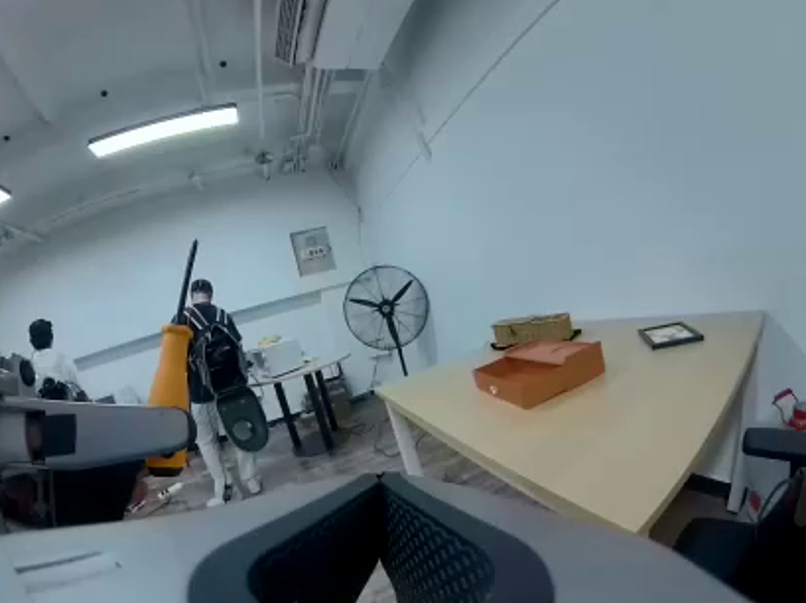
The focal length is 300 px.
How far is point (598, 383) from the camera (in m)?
0.59
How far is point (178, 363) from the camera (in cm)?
16.4
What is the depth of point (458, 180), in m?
1.79
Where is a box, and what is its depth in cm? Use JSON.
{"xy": [556, 326], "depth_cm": 101.0}
